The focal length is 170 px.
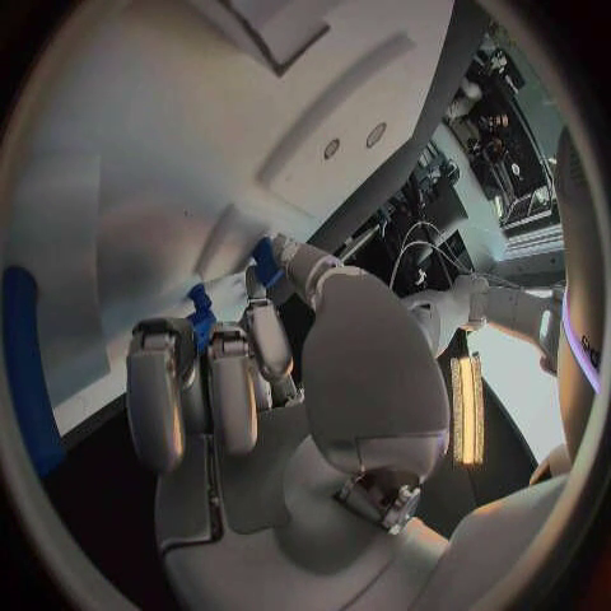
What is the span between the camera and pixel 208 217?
72mm

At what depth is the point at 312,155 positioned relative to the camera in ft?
0.28

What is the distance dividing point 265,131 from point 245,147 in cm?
1.0

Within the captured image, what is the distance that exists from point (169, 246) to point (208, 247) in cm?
2.6

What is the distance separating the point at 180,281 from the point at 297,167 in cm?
9.0

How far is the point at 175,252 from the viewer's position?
7.1 cm

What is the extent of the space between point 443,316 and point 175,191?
0.38m

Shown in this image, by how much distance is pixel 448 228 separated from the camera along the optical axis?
93.6 centimetres

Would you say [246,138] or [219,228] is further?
[219,228]

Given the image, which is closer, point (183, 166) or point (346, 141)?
point (183, 166)

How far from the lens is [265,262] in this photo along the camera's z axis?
12.4 cm

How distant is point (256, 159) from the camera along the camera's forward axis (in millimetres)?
67

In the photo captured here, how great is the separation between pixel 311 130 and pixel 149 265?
9.5 cm

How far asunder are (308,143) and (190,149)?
0.06 m

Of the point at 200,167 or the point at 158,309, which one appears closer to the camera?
the point at 200,167

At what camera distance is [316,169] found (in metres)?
0.10

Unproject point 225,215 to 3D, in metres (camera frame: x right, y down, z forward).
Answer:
(-0.039, -0.038, 0.081)

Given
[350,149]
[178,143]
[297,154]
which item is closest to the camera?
[178,143]

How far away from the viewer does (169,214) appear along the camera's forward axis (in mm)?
54

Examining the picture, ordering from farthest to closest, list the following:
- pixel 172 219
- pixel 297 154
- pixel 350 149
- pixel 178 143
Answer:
pixel 350 149, pixel 297 154, pixel 172 219, pixel 178 143

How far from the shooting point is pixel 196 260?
0.295 feet

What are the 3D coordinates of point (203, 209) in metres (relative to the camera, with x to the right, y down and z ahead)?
(-0.044, -0.035, 0.066)

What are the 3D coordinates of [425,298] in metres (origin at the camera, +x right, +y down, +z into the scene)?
(0.237, -0.011, 0.273)
